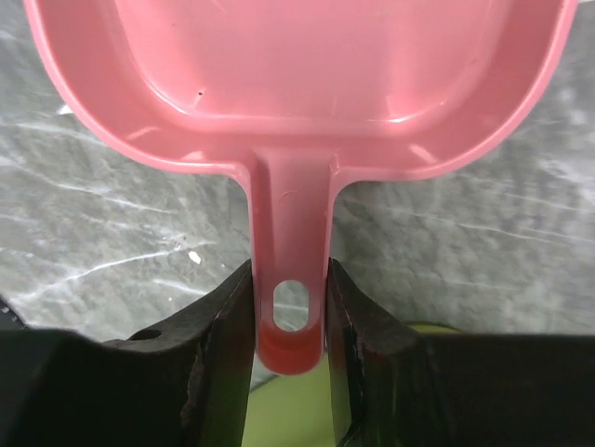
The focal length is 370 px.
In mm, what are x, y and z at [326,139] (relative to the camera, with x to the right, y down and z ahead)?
(7, -28, 123)

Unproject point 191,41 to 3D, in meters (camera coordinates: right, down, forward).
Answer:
(-0.037, -0.058, 0.118)

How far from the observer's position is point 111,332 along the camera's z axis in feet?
0.77

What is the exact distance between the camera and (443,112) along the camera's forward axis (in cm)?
12.3

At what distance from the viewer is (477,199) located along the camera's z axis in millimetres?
164

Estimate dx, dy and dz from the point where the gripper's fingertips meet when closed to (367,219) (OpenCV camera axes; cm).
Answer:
(3.5, -1.9, 2.5)

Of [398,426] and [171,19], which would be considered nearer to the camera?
[398,426]

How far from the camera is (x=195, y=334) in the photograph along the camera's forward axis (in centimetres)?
7.3

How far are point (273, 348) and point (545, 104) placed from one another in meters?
0.14

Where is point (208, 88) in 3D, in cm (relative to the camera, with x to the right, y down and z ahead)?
(-3.3, -4.5, 12.4)

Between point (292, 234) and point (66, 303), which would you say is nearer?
point (292, 234)

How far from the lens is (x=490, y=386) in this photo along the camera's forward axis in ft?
0.10

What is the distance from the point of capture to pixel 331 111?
0.416ft

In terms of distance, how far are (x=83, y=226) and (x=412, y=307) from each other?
0.18 meters

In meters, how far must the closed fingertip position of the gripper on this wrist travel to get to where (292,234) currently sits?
0.03

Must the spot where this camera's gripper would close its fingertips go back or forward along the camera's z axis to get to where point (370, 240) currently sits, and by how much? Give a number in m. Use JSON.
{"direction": "forward", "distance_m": 0.031}

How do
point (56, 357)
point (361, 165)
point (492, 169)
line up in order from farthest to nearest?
1. point (492, 169)
2. point (361, 165)
3. point (56, 357)

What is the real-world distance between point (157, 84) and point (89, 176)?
75 millimetres

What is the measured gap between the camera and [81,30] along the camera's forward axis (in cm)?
10.4

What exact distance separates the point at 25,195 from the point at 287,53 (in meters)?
0.15

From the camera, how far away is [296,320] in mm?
214

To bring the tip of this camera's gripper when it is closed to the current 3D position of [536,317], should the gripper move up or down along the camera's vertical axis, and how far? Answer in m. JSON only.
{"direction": "down", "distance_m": 0.035}

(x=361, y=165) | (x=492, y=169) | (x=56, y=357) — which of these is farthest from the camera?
(x=492, y=169)

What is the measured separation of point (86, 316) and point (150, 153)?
0.17m

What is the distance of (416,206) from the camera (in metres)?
0.17

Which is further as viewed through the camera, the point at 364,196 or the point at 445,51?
the point at 364,196

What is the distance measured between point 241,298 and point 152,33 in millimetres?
89
